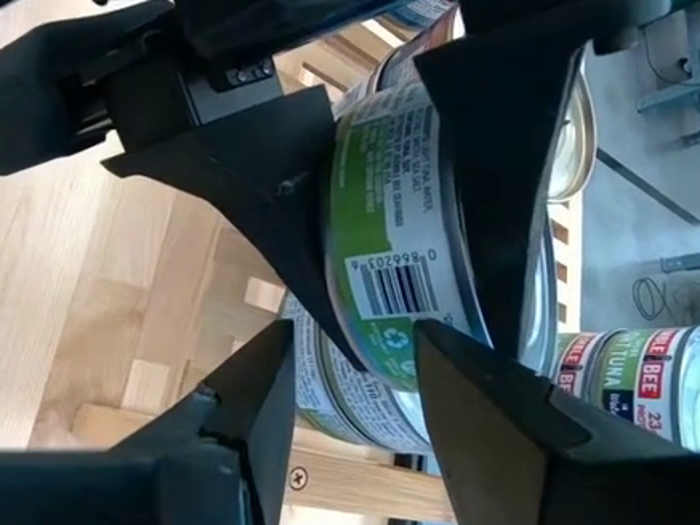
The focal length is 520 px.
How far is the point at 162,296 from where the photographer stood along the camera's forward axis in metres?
0.353

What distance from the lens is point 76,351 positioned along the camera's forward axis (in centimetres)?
31.1

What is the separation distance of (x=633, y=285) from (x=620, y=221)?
30.0 centimetres

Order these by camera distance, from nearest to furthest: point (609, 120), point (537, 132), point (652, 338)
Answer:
point (537, 132) < point (652, 338) < point (609, 120)

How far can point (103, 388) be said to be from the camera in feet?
1.045

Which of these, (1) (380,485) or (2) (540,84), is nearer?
(2) (540,84)

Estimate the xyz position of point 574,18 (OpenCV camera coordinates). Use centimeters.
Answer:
(3.4, -3.8, 8.4)

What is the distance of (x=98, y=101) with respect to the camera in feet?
0.390

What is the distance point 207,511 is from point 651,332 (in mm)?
232

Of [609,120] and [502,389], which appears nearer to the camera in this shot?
[502,389]

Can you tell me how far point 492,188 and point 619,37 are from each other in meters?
0.031

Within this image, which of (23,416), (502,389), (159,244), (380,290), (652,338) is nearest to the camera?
(502,389)

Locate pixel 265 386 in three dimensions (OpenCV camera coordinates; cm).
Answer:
(-1.2, 1.8, 7.5)

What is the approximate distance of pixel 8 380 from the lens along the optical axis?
0.285 meters

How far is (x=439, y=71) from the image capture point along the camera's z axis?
93 millimetres

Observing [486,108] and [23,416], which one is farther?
[23,416]

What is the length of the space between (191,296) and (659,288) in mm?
2795

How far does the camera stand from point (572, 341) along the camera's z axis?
25.2 cm

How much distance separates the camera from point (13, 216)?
0.300 meters

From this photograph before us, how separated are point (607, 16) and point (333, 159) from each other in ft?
0.213

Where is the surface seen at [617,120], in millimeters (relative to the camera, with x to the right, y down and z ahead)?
(1315, -703, 2713)

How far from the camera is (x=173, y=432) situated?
0.200 feet

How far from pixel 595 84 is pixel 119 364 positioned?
2.823 m
